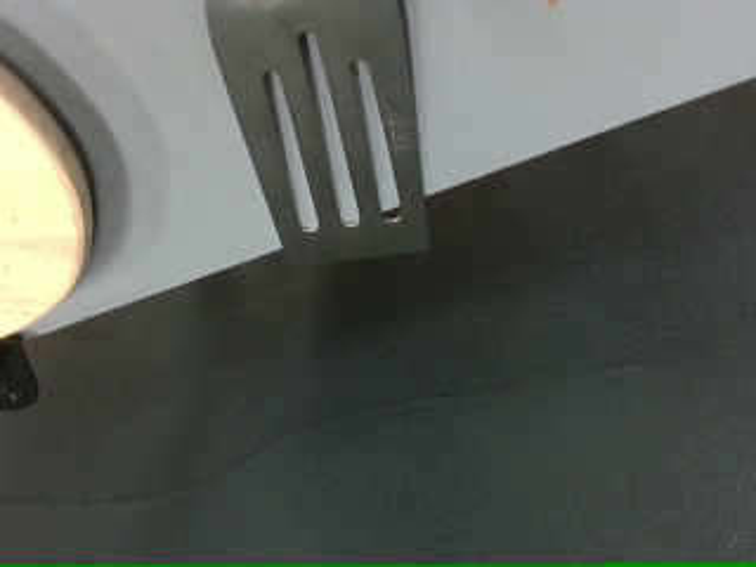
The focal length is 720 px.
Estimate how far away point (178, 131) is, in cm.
17.9
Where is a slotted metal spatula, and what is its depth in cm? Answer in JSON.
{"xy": [272, 43], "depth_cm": 16.1}
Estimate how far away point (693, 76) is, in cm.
16.7
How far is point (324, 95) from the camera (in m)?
0.17
